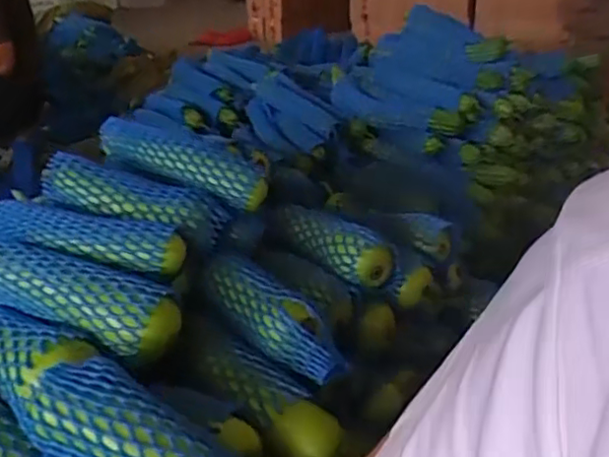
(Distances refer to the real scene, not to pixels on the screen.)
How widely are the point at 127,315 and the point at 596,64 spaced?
1312 millimetres

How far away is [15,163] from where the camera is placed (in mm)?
1803

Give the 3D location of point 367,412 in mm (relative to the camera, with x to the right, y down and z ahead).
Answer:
(81, 238, 796)

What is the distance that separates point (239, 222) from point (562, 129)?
34.16 inches

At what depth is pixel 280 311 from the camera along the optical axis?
2.043 ft

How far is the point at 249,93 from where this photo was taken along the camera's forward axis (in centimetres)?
138.5

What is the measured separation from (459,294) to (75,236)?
511mm

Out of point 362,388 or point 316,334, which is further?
point 362,388

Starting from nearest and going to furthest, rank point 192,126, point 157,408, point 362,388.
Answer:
1. point 157,408
2. point 362,388
3. point 192,126

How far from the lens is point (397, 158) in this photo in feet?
4.154

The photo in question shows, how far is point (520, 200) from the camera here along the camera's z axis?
128.3 cm

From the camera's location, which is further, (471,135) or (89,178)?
(471,135)

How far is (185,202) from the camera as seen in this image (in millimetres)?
689

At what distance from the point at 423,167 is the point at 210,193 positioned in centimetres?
64.4

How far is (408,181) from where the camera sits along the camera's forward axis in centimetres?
125.7

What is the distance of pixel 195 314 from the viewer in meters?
0.659

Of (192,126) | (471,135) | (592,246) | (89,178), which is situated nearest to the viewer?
(592,246)

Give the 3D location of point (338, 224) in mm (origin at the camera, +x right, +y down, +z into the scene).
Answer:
(43, -6, 775)

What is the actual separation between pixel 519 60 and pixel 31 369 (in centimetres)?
123.0

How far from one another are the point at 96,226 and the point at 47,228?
0.059m

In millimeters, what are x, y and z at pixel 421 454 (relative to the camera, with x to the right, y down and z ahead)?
(46, 89, 241)

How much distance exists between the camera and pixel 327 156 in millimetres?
1249
